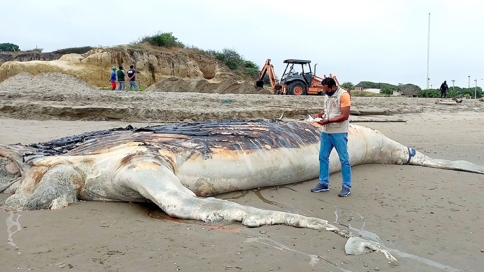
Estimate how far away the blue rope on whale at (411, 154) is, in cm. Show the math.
Edge pixels: (409, 146), (407, 164)
True size ≈ 29.2 cm
Size in the image = √((409 − 407)² + (164 − 146)²) = 18 px
Focal length ≈ 350 px
Distance = focal length × true size / size in the image = 350 × 29.2 / 18 = 567.8 cm
